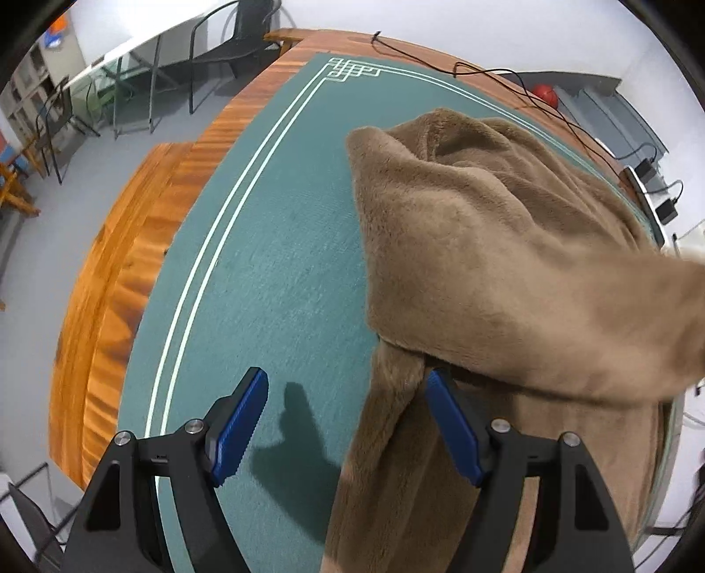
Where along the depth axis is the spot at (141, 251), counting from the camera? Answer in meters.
~0.161 m

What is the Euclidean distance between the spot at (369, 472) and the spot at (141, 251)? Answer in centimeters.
~21.5 cm

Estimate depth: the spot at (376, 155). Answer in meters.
~0.142 m

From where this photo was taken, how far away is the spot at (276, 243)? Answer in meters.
~0.171 m

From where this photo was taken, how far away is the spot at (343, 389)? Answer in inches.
~5.8 in

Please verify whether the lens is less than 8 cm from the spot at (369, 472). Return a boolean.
False

